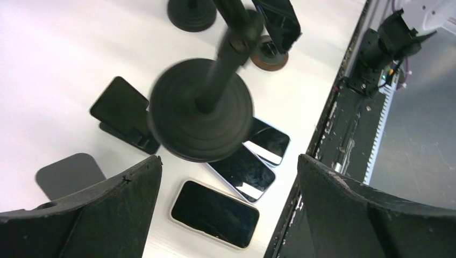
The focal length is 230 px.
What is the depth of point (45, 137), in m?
0.400
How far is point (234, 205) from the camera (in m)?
0.410
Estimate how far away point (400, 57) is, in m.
0.483
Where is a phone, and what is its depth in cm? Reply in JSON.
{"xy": [208, 212], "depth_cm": 40.0}
